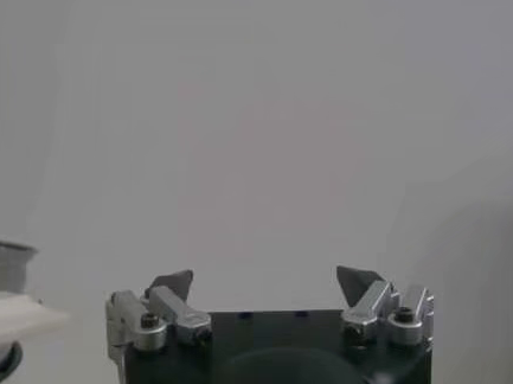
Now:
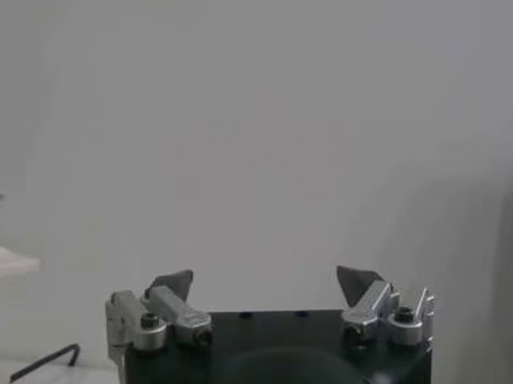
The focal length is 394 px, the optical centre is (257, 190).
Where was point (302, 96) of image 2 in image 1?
[321, 131]
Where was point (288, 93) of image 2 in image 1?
[307, 129]
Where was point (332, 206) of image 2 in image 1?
[357, 239]
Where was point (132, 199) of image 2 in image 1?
[159, 240]
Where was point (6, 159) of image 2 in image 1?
[41, 207]
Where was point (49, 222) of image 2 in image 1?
[81, 265]
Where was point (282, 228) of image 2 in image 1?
[307, 263]
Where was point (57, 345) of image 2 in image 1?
out of view
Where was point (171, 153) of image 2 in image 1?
[195, 194]
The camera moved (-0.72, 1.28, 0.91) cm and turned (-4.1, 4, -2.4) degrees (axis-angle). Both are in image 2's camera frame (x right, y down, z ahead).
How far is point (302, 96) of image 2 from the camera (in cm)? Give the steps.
Same point in image 1: (321, 131)
Lens distortion: small
Corrected for the turn = (321, 131) rotated by (4.1, -4, 2.4) degrees = (297, 105)
Parallax in y = 105 - 96 = 9 px, too small to triangulate
Depth ≈ 64.5 cm
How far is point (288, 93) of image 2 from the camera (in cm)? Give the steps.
Same point in image 1: (307, 129)
Lens distortion: small
Corrected for the turn = (307, 129) rotated by (4.1, -4, 2.4) degrees = (283, 102)
Parallax in y = 102 - 93 = 9 px, too small to triangulate
Depth ≈ 63.8 cm
